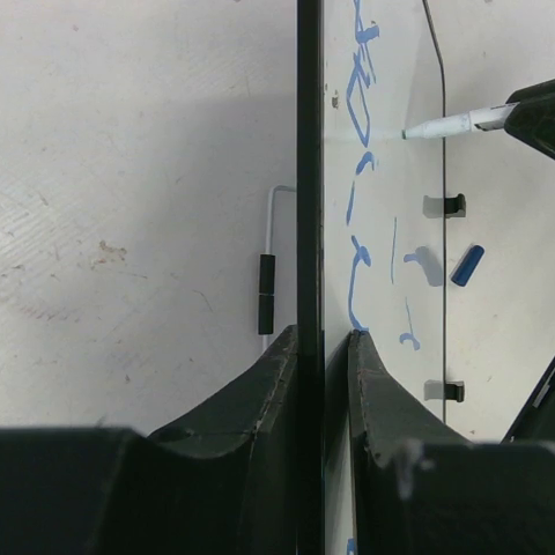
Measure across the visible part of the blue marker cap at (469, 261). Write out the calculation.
Real size ≈ 4.1 cm
Endpoints: (456, 283), (479, 245)
Size in the image = √((479 - 456)² + (283 - 245)²) = 44 px
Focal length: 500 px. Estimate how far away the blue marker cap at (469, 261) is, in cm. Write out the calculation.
Distance from the camera = focal length · real size / size in the image = 500 · 4.1 / 44 = 46.6 cm
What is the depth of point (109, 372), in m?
0.286
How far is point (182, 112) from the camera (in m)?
0.306
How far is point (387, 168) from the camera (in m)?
0.196
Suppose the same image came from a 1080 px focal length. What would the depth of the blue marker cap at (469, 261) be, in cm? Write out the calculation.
Distance from the camera = focal length · real size / size in the image = 1080 · 4.1 / 44 = 100.6 cm
